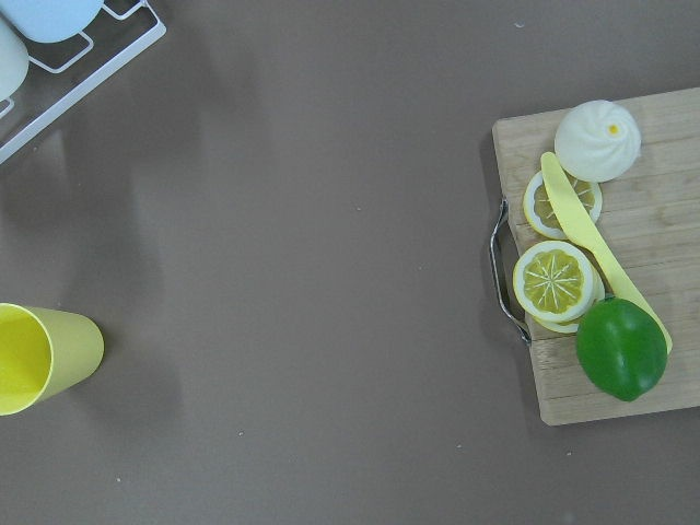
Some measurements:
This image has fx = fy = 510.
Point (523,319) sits 40.0 centimetres from the camera.
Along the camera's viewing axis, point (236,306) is 42.0 centimetres out.
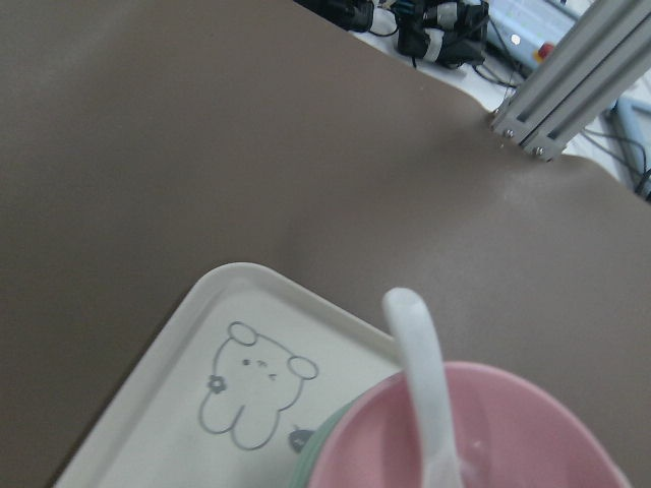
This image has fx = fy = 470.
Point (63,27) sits 37.7 centimetres from the camera.
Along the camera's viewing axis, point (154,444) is 25.5 centimetres out.
